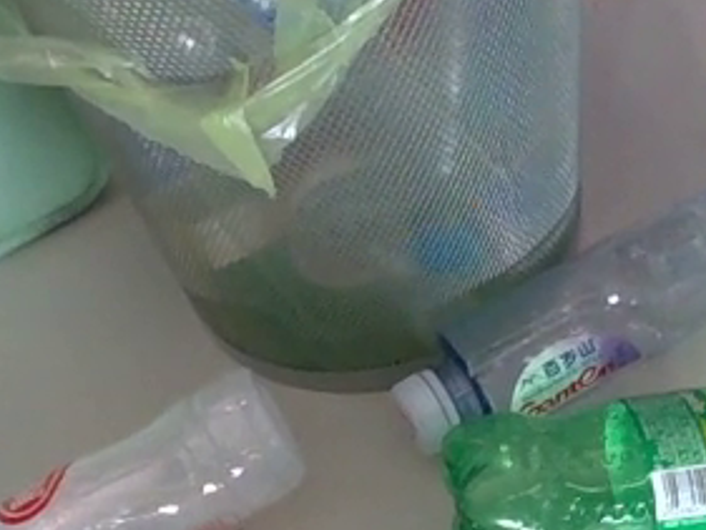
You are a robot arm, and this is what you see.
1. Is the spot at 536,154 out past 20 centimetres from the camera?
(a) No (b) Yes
(b)
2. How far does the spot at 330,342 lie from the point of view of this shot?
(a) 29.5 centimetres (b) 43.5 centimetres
(b)
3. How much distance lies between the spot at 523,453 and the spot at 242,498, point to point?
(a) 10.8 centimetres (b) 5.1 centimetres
(a)
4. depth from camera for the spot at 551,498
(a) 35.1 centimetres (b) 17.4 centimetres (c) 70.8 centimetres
(a)
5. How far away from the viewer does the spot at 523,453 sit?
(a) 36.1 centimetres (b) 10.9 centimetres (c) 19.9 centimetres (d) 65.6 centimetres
(a)
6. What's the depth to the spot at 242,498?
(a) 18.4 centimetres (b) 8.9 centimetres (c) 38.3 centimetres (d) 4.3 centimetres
(c)
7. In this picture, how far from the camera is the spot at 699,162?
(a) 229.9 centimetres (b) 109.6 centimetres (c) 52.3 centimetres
(c)
